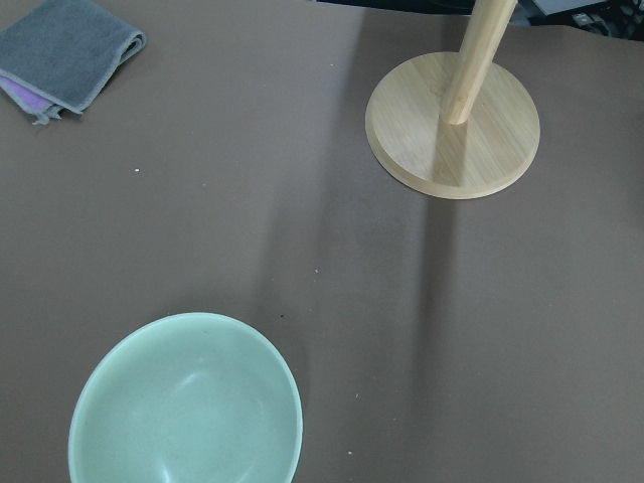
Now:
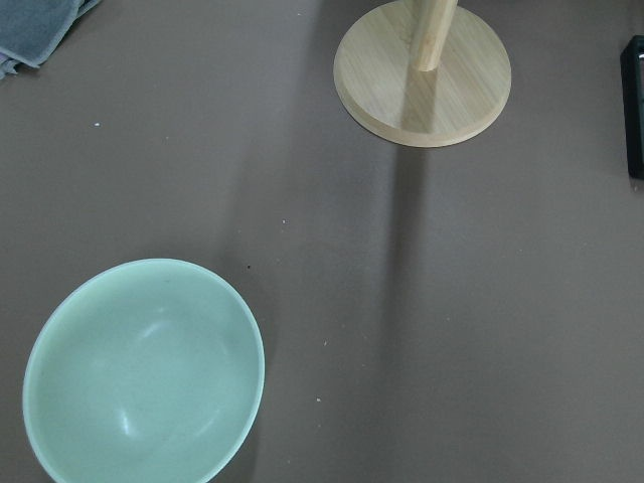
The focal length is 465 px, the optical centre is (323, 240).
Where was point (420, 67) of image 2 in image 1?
[450, 121]
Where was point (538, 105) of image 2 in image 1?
[567, 158]
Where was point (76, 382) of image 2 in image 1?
[117, 431]
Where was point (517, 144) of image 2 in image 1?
[546, 197]
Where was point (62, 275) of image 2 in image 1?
[102, 319]
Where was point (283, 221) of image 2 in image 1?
[316, 271]
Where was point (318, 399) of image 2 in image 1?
[350, 453]
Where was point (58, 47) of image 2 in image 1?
[101, 94]
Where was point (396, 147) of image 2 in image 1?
[427, 198]
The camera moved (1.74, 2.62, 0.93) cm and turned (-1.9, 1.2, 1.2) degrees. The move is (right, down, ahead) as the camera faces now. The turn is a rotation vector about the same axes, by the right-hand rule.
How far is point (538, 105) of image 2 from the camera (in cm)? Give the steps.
Match in image 1: (567, 158)
Lens distortion: small
With the camera's turn undone = (567, 158) rotated by (1.9, -1.2, -1.2) degrees = (554, 138)
Disparity in y = 138 - 105 = 33 px
Pixels from centre = 138 - 240 = -102 px
Depth = (focal length * move down - pixels from centre * move ahead) / disparity = (465 * 2.62 - (-102) * 0.93) / 33 = (1218.3 - (-94.86)) / 33 = 1313.16 / 33 = 39.8 cm
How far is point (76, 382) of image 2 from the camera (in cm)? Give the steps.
Match in image 1: (117, 431)
Lens distortion: small
With the camera's turn undone = (117, 431) rotated by (1.9, -1.2, -1.2) degrees = (112, 419)
Disparity in y = 419 - 382 = 37 px
Pixels from centre = 419 - 240 = 179 px
Depth = (focal length * move down - pixels from centre * move ahead) / disparity = (465 * 2.62 - 179 * 0.93) / 37 = (1218.3 - 166.47) / 37 = 1051.83 / 37 = 28.4 cm
